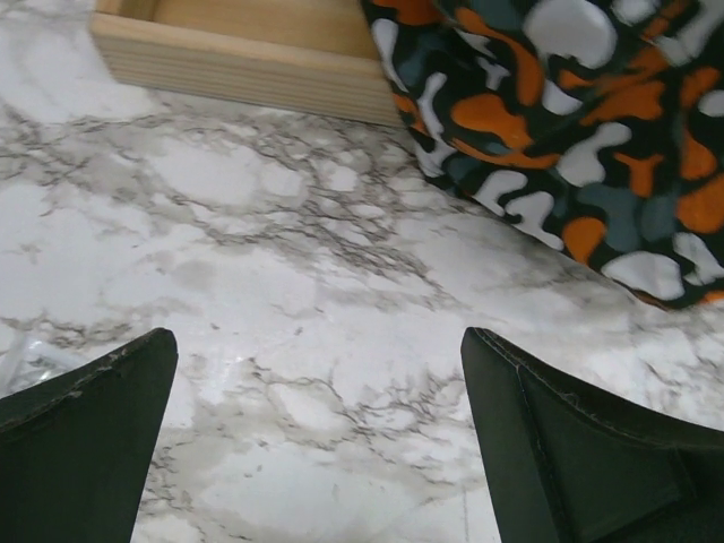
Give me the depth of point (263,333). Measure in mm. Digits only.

323

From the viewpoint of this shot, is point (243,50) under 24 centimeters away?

No.

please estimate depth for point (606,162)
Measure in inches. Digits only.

11

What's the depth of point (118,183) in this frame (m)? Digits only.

0.34

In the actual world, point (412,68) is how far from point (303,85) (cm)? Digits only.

11

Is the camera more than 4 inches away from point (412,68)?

Yes.

